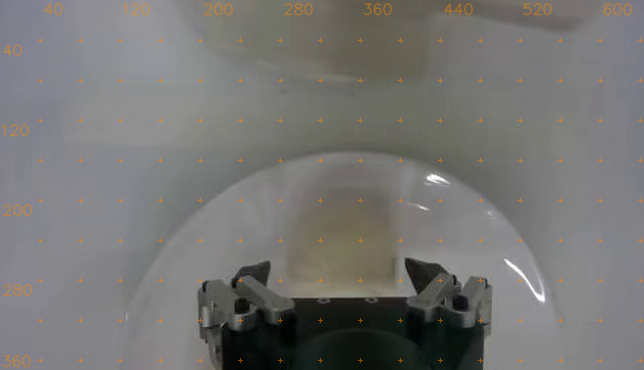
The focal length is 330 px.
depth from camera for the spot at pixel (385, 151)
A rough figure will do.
~25 cm
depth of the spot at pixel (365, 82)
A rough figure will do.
~25 cm
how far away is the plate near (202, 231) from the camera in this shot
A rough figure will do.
~22 cm
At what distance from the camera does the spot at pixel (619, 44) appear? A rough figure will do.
~27 cm
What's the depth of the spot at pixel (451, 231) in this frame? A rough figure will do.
~24 cm
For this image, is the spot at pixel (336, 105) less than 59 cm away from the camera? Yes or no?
yes
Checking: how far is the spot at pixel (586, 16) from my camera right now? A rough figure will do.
~27 cm
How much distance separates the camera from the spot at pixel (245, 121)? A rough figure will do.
~24 cm
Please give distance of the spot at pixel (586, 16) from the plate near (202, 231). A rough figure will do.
~35 cm
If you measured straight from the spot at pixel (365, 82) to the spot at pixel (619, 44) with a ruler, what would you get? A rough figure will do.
~22 cm
